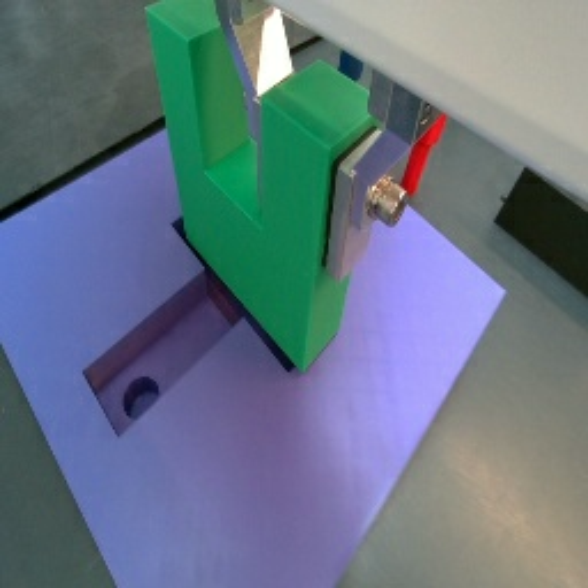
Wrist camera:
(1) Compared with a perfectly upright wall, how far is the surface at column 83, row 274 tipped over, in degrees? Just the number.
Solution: 89
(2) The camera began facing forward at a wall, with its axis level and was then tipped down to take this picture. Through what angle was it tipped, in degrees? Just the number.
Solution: 52
